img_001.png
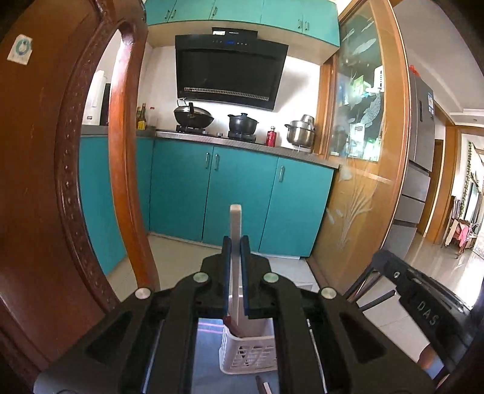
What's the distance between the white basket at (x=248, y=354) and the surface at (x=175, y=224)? 1198 mm
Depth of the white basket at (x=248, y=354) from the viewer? 185 mm
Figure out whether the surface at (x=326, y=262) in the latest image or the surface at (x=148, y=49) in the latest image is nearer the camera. the surface at (x=326, y=262) in the latest image
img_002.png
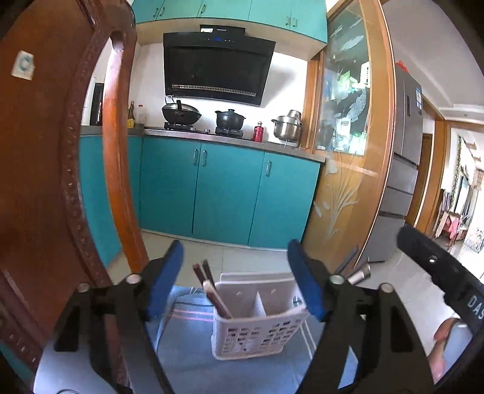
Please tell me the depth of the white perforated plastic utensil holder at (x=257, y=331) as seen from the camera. 207 mm
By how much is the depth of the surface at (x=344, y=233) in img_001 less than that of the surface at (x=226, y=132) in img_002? 372 mm
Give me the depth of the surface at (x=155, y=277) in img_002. 77 mm
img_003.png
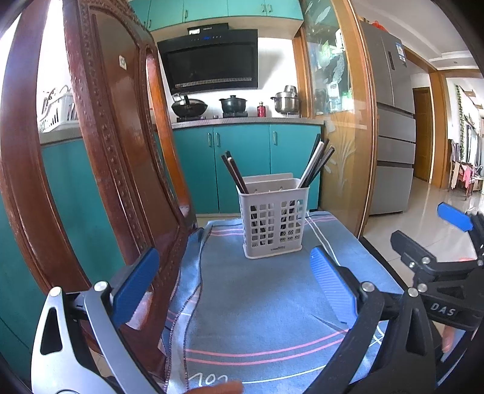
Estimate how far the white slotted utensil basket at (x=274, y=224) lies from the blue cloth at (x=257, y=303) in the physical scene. 164 mm
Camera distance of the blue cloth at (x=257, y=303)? 274 mm
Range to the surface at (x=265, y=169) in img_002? 1221 mm
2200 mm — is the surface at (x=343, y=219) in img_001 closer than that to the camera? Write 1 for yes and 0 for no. 1
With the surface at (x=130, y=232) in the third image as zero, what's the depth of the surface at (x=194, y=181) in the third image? 1258 mm
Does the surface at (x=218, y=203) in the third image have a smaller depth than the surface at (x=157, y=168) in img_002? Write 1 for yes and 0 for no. 0
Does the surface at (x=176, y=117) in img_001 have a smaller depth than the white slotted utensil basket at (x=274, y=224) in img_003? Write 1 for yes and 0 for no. 0
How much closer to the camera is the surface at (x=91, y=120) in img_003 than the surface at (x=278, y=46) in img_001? 906 mm
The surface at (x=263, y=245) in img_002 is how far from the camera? 1385 mm
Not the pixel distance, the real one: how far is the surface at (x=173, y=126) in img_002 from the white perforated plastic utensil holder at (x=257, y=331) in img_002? 1368 mm
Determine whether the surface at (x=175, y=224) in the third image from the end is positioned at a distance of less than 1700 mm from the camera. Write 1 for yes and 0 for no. 1
